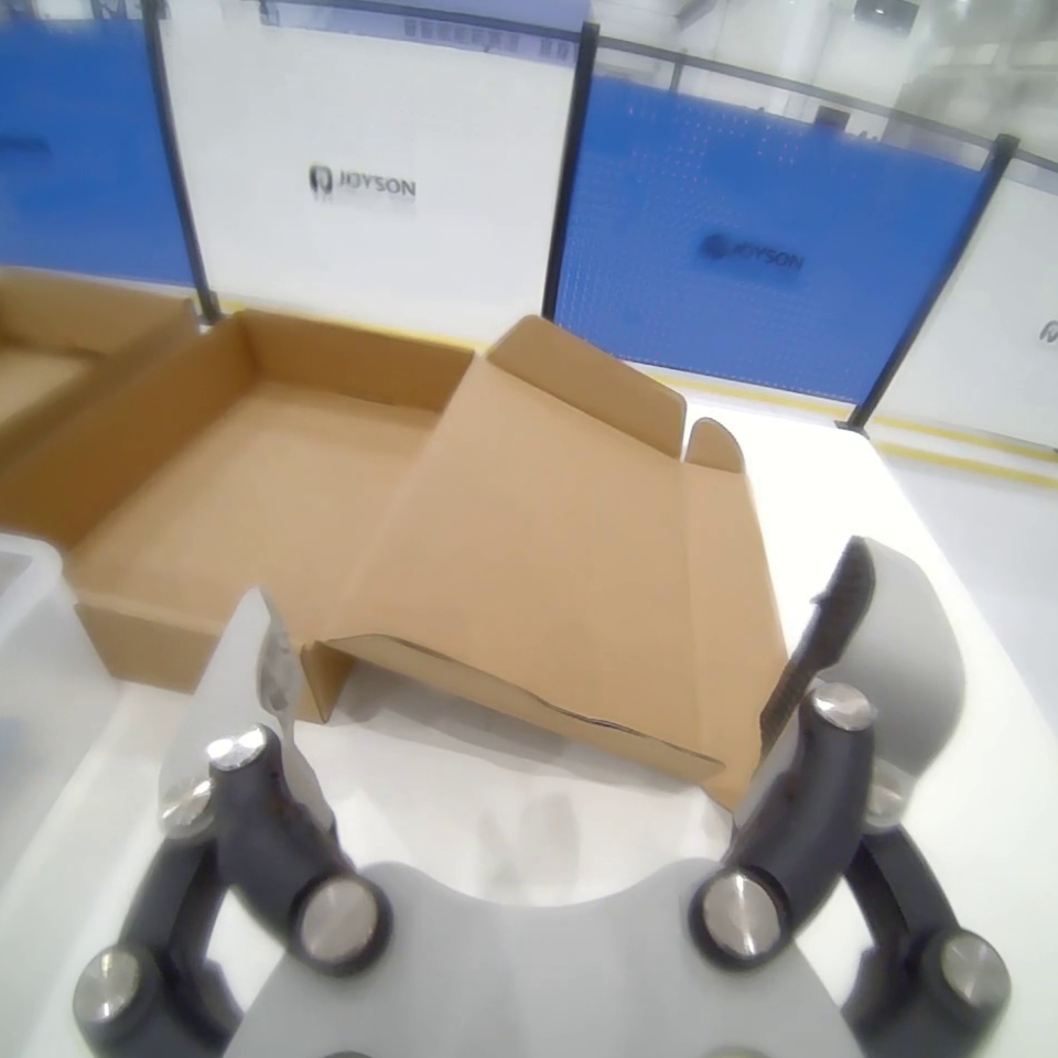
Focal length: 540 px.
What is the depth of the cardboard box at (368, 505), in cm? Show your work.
True span ~ 48.9 cm
Edges: (48, 438), (772, 591)
Span in the image = sqrt((772 - 48)**2 + (591 - 438)**2) = 740 px
Depth = focal length * true span / span in the image = 540 * 48.9 / 740 = 35.7 cm
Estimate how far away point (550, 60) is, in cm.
171.5
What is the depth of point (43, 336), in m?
0.47
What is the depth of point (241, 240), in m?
2.15
